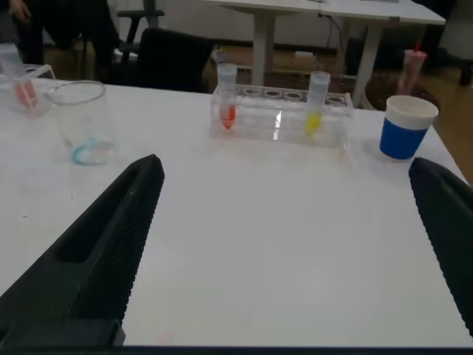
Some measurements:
The longest side of the blue-and-white paper cup at column 410, row 112 is approximately 10 centimeters.
